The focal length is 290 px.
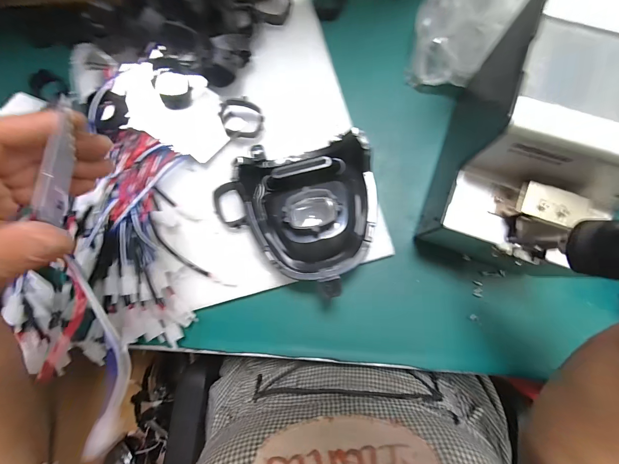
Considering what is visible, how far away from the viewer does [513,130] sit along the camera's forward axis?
182 millimetres

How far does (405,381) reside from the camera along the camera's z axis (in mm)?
310

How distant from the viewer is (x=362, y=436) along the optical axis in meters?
0.220

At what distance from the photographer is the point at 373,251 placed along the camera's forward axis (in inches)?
11.94

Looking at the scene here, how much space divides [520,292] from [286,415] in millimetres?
256

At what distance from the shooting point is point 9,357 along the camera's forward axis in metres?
0.206

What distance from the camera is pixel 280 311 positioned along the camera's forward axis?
0.316 m

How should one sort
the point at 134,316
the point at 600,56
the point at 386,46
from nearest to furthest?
the point at 600,56, the point at 134,316, the point at 386,46

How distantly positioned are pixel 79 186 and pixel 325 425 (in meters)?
0.259

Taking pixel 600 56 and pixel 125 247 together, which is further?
pixel 125 247

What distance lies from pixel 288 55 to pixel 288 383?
1.263 feet

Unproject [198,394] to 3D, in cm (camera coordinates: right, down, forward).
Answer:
(-17.1, 25.0, 44.2)

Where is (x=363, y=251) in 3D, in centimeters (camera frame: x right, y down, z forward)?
(5.0, 1.8, 26.6)

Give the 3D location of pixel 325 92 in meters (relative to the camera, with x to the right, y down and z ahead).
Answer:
(0.019, -0.167, 0.343)

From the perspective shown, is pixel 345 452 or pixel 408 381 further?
pixel 408 381

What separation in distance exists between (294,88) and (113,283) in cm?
29.5

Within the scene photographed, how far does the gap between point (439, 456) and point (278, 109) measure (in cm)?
35.9

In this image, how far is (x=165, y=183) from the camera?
1.057 ft

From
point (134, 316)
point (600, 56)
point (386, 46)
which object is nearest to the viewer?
point (600, 56)

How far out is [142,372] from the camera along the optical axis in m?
1.028

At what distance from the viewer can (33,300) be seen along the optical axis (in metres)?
0.294

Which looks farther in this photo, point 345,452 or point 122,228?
point 122,228

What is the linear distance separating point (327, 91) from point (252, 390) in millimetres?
365
